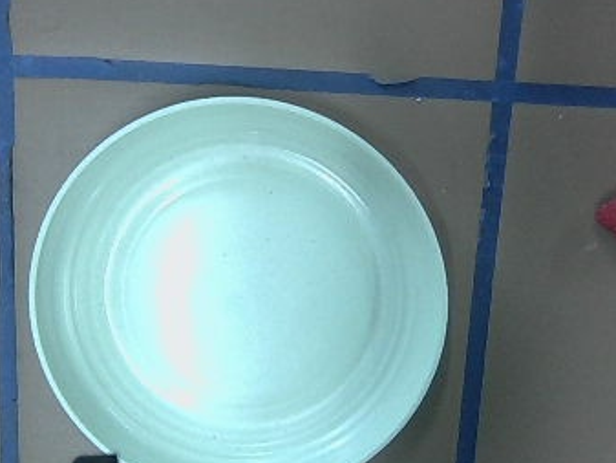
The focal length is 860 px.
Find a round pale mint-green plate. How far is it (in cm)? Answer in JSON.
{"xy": [238, 286], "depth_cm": 42.2}
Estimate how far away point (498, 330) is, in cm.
43.5
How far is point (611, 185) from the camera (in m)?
0.419
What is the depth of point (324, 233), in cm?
41.6
